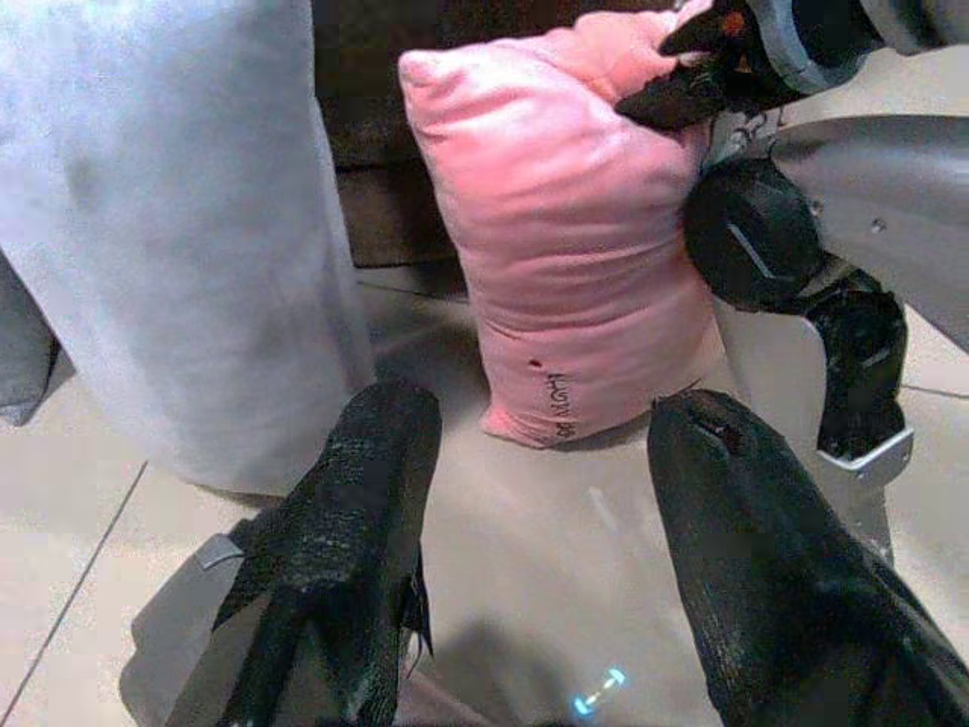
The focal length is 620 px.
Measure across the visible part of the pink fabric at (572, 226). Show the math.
True size ~ 15.3 cm
Edge pixels: (460, 253), (682, 200)
Size in pixels = sqrt((682 - 460)**2 + (253 - 200)**2) = 228 px
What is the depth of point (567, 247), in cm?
40.1
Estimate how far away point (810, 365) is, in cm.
37.4
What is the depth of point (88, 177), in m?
0.31
